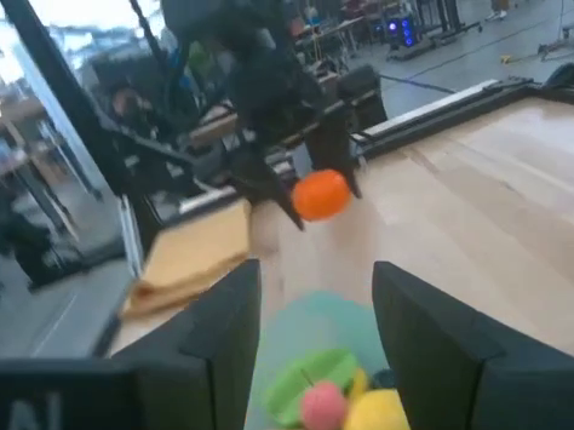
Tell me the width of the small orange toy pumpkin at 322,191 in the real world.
5.0 centimetres
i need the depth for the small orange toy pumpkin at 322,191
33.8 centimetres
